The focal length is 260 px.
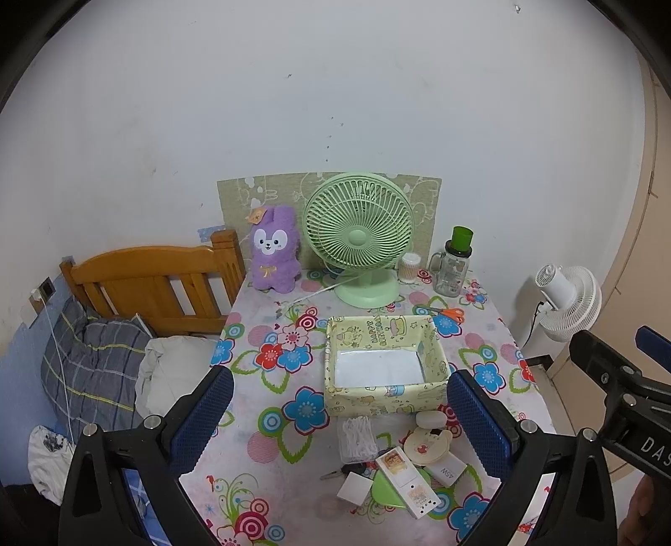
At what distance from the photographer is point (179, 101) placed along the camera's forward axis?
423mm

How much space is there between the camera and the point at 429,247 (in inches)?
28.76

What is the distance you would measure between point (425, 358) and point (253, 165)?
59.5 centimetres

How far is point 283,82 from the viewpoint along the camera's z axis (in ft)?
1.436

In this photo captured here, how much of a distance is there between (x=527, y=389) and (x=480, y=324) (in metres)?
0.209

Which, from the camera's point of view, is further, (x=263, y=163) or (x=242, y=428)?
(x=263, y=163)

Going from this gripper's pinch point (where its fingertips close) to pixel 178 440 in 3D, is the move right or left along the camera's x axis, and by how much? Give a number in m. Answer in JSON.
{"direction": "left", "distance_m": 0.050}

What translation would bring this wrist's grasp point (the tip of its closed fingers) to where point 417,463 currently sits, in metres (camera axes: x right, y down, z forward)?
(0.119, 0.220, 0.183)

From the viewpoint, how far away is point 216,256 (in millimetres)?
680

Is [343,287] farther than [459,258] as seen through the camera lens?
Yes

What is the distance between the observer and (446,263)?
2.016ft

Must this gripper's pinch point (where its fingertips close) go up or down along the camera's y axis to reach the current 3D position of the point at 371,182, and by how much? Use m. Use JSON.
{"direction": "up", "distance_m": 0.224}

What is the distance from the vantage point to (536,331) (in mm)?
1037

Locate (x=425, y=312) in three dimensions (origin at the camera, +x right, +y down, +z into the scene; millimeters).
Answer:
(215, 47, 616)

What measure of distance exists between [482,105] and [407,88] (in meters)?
0.212

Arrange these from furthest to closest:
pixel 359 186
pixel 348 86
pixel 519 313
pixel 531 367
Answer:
pixel 531 367
pixel 519 313
pixel 348 86
pixel 359 186

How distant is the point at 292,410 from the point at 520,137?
887 mm

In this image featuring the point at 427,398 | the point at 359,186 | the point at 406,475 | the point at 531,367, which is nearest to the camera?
the point at 406,475

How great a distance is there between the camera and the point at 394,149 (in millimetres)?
555

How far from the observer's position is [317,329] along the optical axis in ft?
1.895

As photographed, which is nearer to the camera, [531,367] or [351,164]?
[351,164]

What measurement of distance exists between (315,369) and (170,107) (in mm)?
744

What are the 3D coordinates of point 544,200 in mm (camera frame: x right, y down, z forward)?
(681, -307, 610)

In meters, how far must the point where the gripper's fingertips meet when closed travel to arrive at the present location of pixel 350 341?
0.370

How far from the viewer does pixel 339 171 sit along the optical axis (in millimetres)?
593

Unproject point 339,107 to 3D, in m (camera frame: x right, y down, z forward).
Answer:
(0.003, -0.433, 0.487)

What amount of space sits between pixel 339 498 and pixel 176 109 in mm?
895
